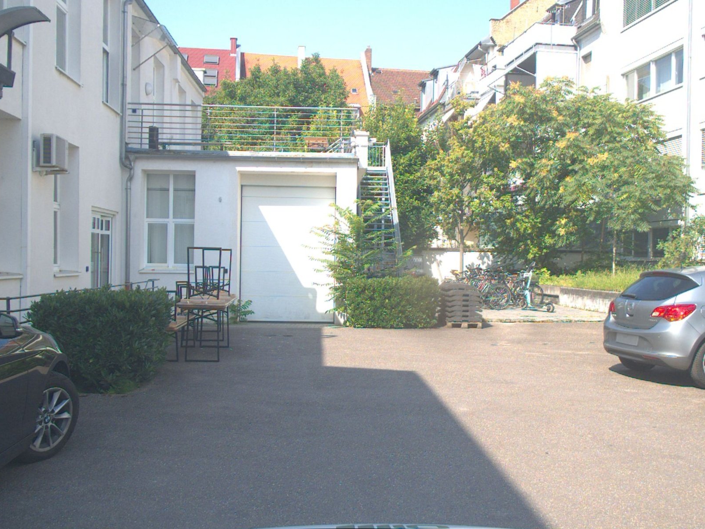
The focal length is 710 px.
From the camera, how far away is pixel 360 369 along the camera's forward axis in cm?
957

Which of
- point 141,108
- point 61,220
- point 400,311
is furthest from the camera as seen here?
point 141,108

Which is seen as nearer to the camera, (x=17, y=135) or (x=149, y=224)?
(x=17, y=135)

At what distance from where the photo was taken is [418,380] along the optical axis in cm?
884

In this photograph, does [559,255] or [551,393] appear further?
[559,255]

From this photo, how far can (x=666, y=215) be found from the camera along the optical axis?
26.1 meters

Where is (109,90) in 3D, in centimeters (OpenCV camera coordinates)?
(-582, -398, 1705)

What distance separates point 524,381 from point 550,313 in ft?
35.5

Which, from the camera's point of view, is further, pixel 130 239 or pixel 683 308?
pixel 130 239

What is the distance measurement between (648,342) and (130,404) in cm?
632

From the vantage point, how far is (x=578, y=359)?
11.4m

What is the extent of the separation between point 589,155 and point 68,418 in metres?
21.3

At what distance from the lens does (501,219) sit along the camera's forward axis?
2783 cm

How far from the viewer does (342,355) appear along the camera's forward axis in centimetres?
1120

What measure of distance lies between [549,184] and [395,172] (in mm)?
6669

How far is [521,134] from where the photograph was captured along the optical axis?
78.9 feet

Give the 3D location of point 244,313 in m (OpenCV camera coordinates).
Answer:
(-2.68, 1.15, 17.72)

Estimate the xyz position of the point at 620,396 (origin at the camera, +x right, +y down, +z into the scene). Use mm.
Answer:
(3074, 1445, 8175)

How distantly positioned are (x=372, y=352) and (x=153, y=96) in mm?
12687

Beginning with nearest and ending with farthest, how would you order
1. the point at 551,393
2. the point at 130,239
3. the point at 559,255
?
the point at 551,393 → the point at 130,239 → the point at 559,255

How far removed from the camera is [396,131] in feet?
95.2

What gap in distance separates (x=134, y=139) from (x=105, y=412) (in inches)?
555

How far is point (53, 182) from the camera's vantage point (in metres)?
12.9
